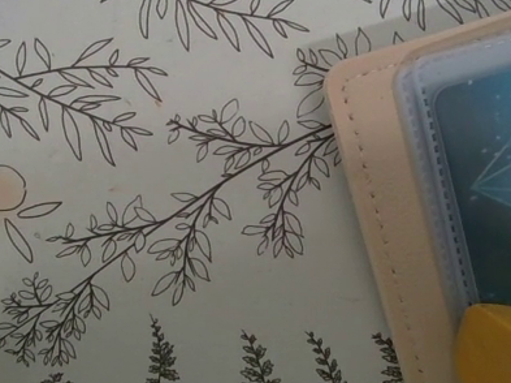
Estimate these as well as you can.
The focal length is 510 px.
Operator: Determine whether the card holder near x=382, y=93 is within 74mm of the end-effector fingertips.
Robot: yes
